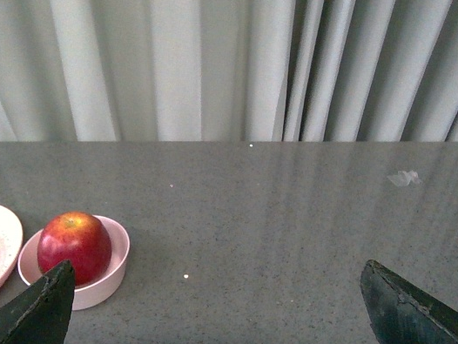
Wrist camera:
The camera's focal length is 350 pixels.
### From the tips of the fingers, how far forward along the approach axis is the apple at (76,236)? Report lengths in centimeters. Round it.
21

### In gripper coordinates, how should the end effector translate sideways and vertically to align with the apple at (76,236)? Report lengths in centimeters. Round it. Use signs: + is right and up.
(-12, -15)

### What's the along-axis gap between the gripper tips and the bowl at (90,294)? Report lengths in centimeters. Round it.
18

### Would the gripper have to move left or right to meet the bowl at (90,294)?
left

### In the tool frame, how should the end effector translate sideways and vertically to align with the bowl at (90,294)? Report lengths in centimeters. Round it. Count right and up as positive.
(-11, -20)

